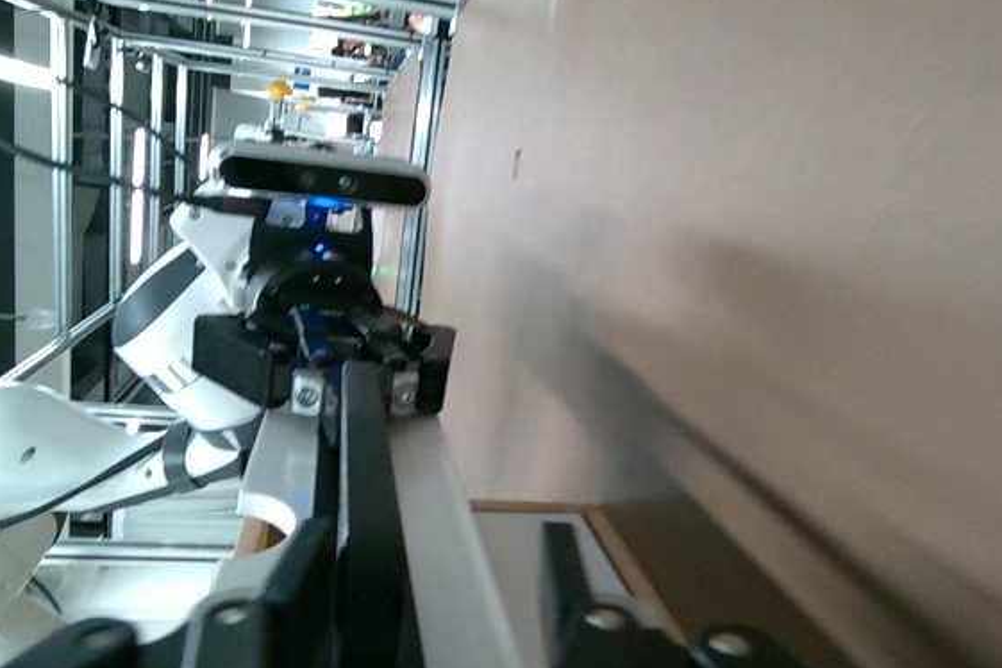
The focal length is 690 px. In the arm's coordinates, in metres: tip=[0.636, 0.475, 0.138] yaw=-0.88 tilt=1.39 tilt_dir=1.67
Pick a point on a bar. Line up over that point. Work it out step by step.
Bar: pixel (368, 501)
Spot straight below the gripper: (918, 560)
Offset right in the picture ≈ 0.005 m, after correcting for the viewing angle (in raw pixels, the point is left of the landing spot)
Offset up in the picture ≈ 0.012 m
Picture right, in the arm's axes = (cos(yaw), sin(yaw)) = (cos(-0.88), sin(-0.88)) = (0.637, -0.771)
Picture up, in the arm's axes = (-sin(yaw), cos(yaw)) = (0.771, 0.637)
Move = offset right · picture right + offset up · picture up = 0.005 · (0.637, -0.771) + 0.012 · (0.771, 0.637) = (0.012, 0.004) m
Goal = tip + move = (0.636, 0.475) + (0.012, 0.004) = (0.648, 0.479) m
Length of the move = √(0.012² + 0.004²) = 0.013 m
Lined up before moving (within 0.02 m)? 0.013 < 0.02, so yes
